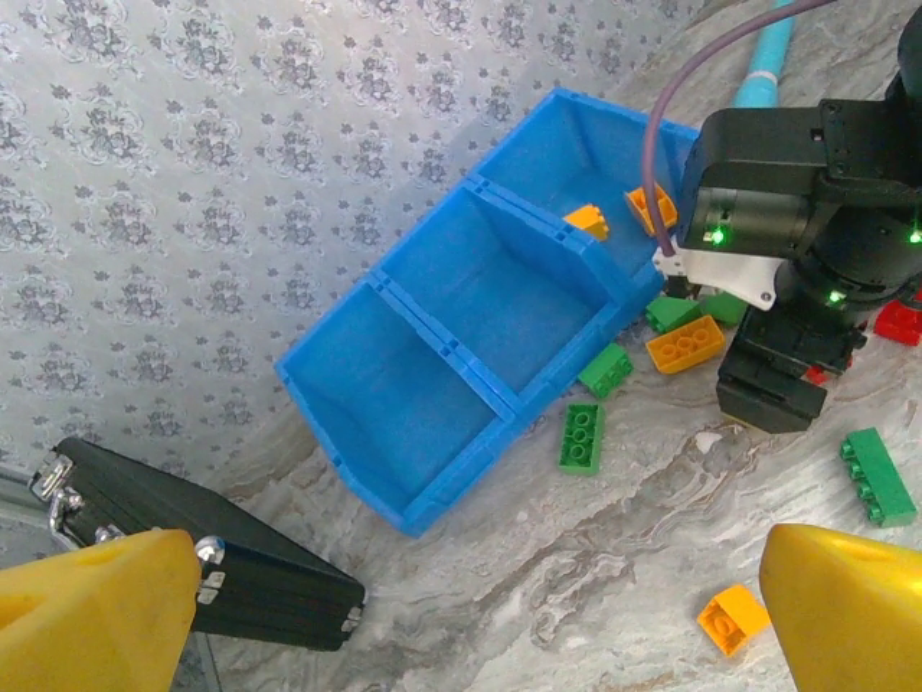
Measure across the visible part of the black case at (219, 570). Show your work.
True size ≈ 32.9 cm
Endpoints: (47, 463), (341, 646)
Size in pixels = √((341 − 47)² + (646 − 463)²) = 346 px
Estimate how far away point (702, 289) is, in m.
0.387
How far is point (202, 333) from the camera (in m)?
0.663
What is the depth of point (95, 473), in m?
0.504
